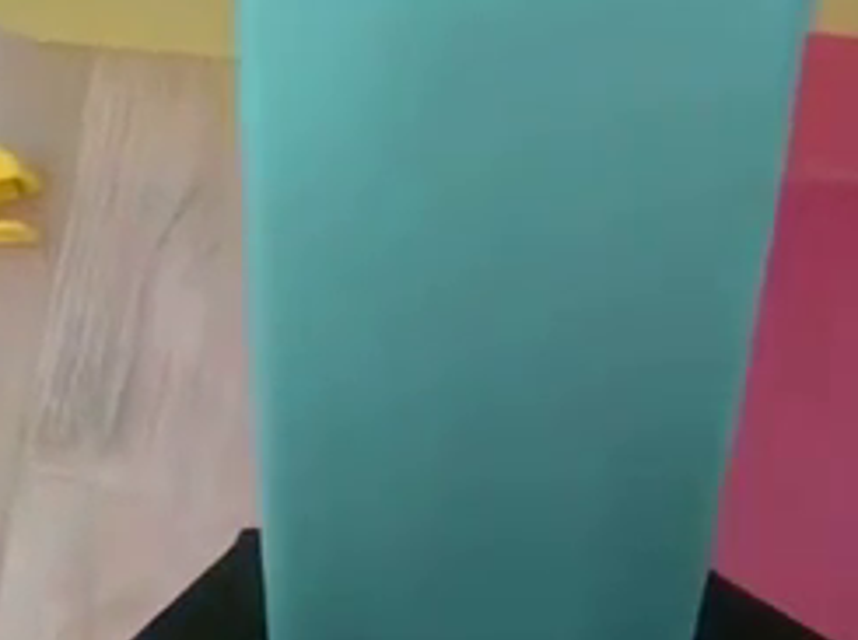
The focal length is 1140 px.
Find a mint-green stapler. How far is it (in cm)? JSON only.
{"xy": [509, 257], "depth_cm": 6.4}
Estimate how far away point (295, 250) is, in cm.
6.5
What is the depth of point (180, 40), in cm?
31.6
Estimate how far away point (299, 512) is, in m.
0.073
